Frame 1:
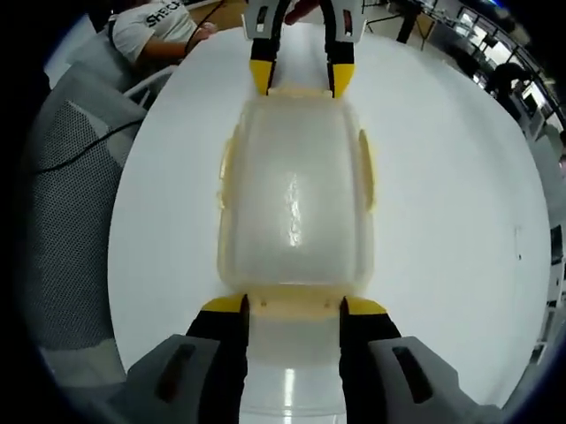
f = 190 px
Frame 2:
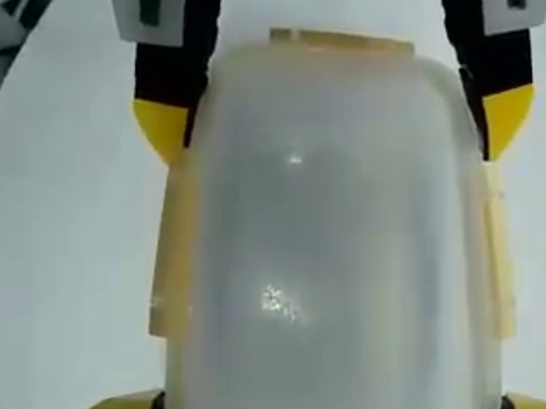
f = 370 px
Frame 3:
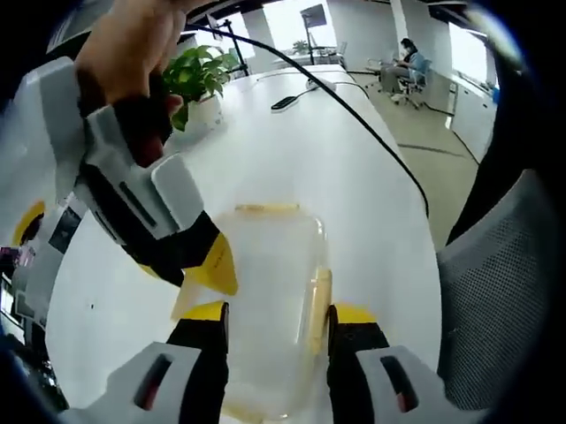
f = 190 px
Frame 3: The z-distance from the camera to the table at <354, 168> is twenty-eight centimetres.
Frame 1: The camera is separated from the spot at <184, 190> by fourteen centimetres.
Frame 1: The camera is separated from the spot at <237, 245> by thirteen centimetres.
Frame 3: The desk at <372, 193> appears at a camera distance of twenty-four centimetres.
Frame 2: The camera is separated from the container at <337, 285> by fourteen centimetres.
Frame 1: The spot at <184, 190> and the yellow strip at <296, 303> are thirteen centimetres apart.
